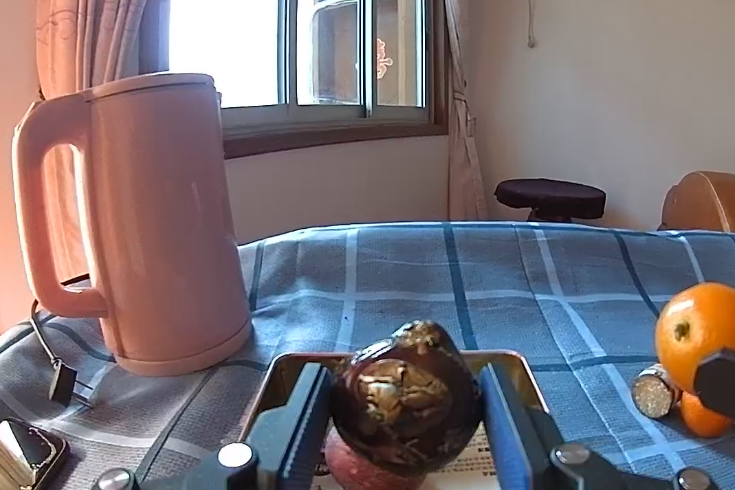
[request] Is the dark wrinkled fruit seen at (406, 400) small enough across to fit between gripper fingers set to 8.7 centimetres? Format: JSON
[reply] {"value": true}
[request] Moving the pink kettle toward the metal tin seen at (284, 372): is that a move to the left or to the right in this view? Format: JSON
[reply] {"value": "right"}
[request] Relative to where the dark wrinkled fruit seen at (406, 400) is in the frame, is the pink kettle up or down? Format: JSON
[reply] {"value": "up"}
